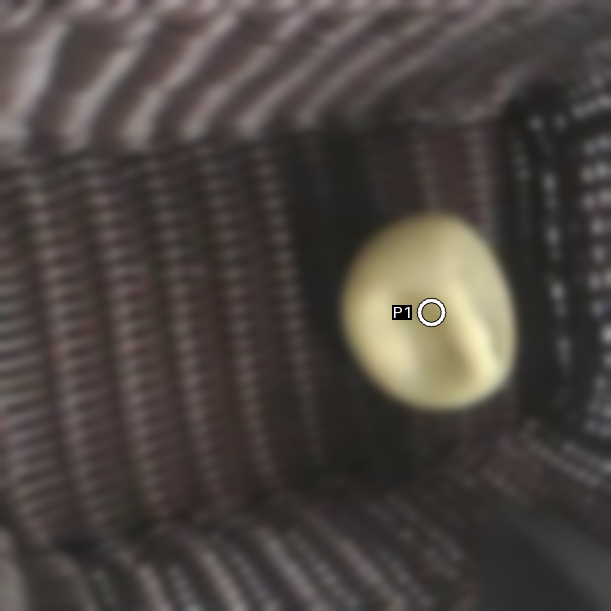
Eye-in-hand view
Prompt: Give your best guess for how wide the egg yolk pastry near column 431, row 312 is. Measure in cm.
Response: Side to side, the width of the egg yolk pastry near column 431, row 312 is about 5.6 centimeters.

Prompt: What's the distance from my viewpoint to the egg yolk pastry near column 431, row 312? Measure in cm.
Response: The distance between the lens and the egg yolk pastry near column 431, row 312 is 31.5 centimeters.

